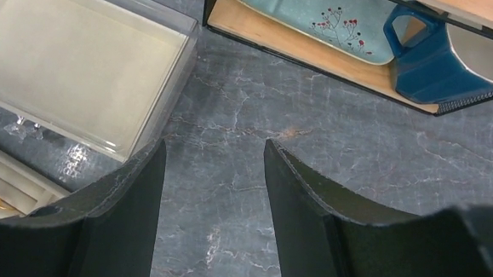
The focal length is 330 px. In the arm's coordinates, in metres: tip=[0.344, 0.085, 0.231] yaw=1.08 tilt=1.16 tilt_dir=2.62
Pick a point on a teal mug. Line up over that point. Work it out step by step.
Teal mug: at (444, 64)
Where the gripper would land: (202, 177)
Error right in the picture ≈ 0.206 m
Error up in the picture ≈ 0.087 m
Picture right, in the arm's axes = (cos(yaw), sin(yaw)) = (cos(1.08), sin(1.08)) = (0.471, 0.882)
Picture up, in the arm's axes = (-sin(yaw), cos(yaw)) = (-0.882, 0.471)
Move = error right * picture right + error up * picture up = 0.206 * (0.471, 0.882) + 0.087 * (-0.882, 0.471) = (0.020, 0.223) m
Target = tip + move = (0.344, 0.085) + (0.020, 0.223) = (0.364, 0.308) m
Length of the move = sqrt(0.020^2 + 0.223^2) = 0.224 m
Lined up to begin with (within 0.02 m)? 0.224 >= 0.02, so no
